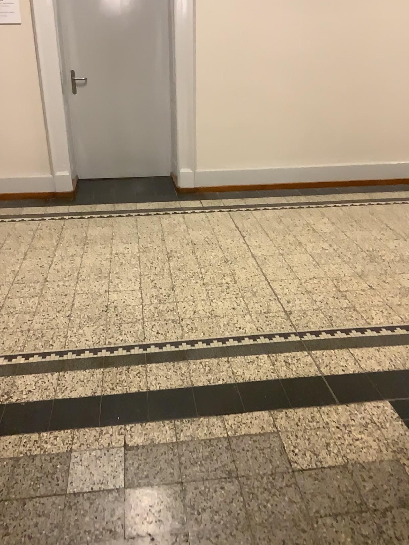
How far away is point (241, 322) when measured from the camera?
2.90m

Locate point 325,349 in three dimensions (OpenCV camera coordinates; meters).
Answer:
(0.60, 0.38, 2.66)

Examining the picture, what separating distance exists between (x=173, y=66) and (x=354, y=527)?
4.14 meters

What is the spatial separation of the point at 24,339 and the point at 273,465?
1.46m

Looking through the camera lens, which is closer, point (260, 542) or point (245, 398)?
point (260, 542)

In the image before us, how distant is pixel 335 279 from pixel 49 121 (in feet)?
9.74

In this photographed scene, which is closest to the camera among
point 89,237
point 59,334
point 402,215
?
point 59,334

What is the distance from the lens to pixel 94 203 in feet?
15.8

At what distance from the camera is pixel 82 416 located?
2.21 meters

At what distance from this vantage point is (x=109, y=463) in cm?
197

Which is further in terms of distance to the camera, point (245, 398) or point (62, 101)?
point (62, 101)

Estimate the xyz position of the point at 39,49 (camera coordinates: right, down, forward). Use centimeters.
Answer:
(-144, -195, 453)

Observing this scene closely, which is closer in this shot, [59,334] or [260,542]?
[260,542]

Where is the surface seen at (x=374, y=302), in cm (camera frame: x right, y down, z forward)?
(99, 17, 310)

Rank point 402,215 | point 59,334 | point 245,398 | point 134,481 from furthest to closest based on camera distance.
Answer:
point 402,215 → point 59,334 → point 245,398 → point 134,481

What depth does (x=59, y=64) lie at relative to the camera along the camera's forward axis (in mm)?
4706

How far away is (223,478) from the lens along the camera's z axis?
1.91 metres

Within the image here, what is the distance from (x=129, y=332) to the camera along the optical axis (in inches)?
111

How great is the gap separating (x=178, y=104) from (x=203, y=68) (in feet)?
1.26

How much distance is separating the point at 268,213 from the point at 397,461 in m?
2.90

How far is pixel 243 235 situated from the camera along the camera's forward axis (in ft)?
13.4

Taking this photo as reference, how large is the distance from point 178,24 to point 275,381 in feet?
11.6

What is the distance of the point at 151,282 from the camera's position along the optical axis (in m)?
3.34
